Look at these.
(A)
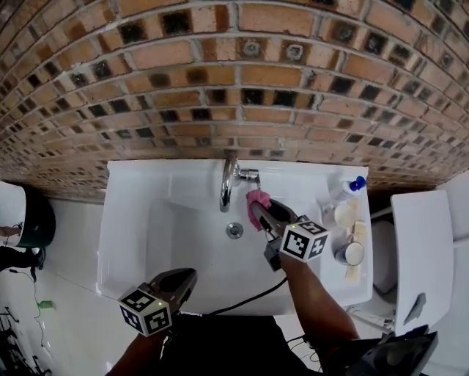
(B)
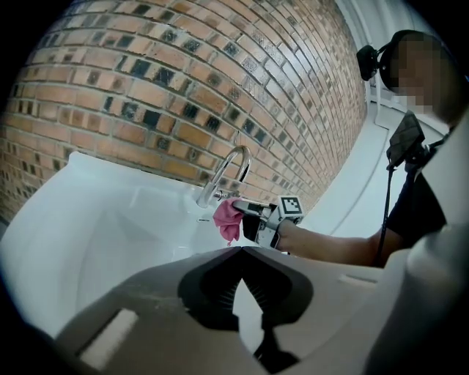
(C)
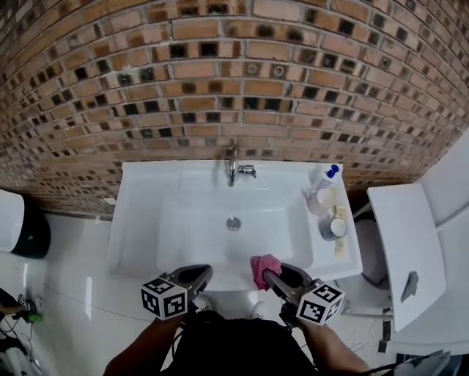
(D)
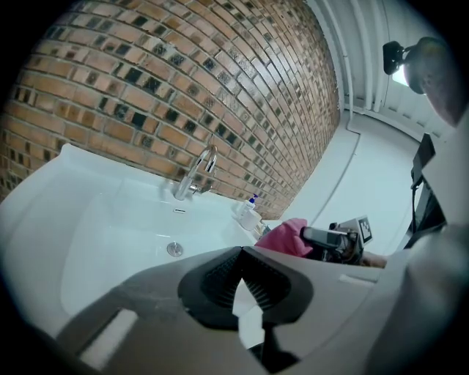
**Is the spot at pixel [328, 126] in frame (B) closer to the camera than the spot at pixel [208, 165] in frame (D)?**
nope

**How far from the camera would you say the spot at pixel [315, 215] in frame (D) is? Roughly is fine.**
120 centimeters

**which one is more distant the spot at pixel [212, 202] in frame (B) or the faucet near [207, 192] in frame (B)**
the spot at pixel [212, 202] in frame (B)

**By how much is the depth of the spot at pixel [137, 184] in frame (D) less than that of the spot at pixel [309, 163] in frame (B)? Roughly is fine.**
35 centimeters

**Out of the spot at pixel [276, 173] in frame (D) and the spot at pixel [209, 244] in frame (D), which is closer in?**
the spot at pixel [209, 244] in frame (D)

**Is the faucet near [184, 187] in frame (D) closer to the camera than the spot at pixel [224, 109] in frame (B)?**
nope

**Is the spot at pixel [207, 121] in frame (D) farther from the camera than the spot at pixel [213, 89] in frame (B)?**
yep

